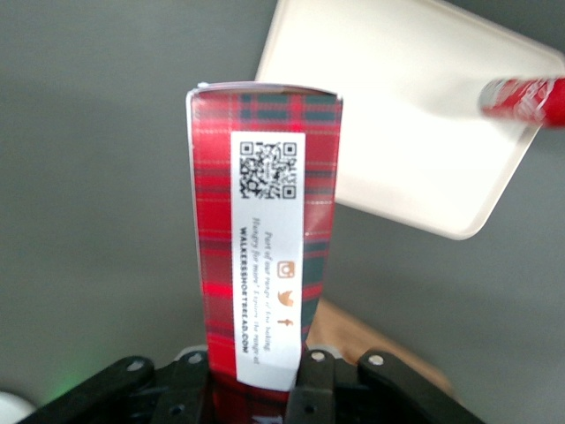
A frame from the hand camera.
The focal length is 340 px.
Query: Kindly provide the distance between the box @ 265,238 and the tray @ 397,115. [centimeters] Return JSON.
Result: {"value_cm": 40.9}
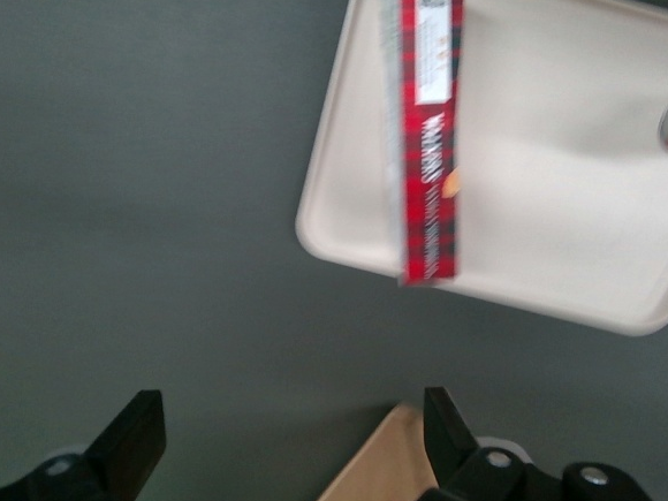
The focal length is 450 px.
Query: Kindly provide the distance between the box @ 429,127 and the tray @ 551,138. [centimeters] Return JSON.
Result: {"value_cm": 16.1}
